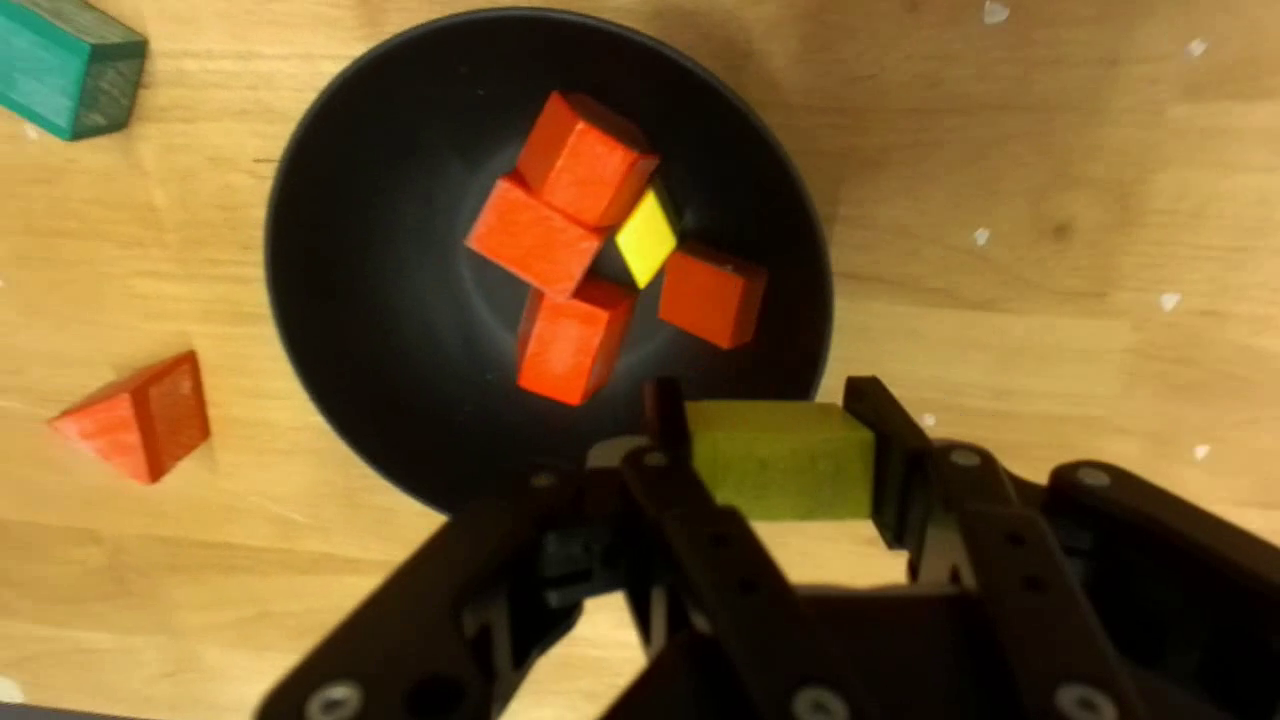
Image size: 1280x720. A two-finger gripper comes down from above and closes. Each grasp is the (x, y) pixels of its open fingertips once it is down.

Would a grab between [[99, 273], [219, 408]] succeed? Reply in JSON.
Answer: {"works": false, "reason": "slips"}

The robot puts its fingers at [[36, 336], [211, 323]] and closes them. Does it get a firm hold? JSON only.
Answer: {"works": false, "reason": "slips"}

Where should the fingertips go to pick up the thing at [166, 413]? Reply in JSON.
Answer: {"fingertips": [[118, 343], [230, 454]]}

